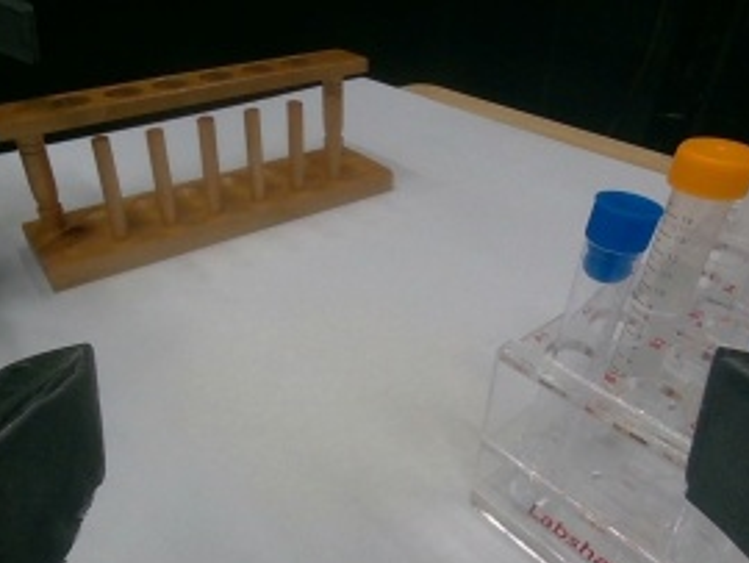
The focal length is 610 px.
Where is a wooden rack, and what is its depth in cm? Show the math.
Location: (92, 242)
Opposite edges: (34, 196), (341, 123)
Size in pixels = √((341 - 34)² + (196 - 123)²) = 316 px
Real size ≈ 19.6 cm
Depth = focal length × real size / size in pixels = 610 × 19.6 / 316 = 37.8 cm
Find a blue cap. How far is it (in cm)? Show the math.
Location: (625, 214)
Opposite edges: (603, 282), (632, 195)
Size in pixels = √((632 - 603)² + (282 - 195)²) = 92 px
Real size ≈ 2.2 cm
Depth = focal length × real size / size in pixels = 610 × 2.2 / 92 = 14.6 cm
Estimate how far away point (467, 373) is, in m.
0.276
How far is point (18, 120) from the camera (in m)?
0.309
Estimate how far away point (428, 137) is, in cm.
53.2
